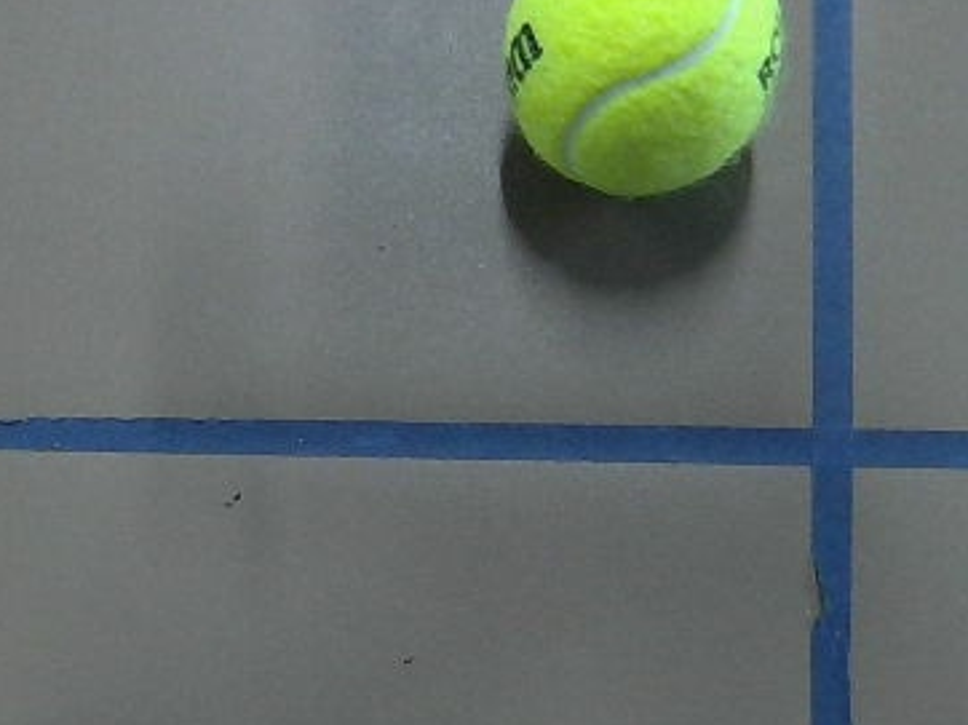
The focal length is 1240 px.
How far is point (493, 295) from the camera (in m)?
0.340
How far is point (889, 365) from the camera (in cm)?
32.5
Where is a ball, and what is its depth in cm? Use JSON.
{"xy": [645, 33], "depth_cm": 27.7}
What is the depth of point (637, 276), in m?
0.335
